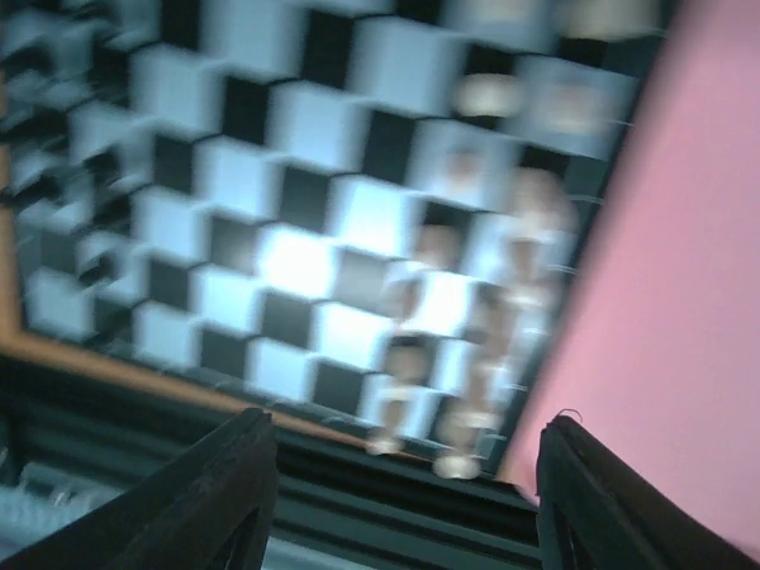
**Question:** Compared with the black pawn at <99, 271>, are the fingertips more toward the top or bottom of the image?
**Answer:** bottom

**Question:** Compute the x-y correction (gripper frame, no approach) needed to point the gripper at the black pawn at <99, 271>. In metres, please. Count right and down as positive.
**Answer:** (-0.162, 0.042)

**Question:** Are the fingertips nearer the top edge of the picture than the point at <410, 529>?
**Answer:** yes

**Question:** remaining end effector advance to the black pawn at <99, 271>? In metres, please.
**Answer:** 0.154

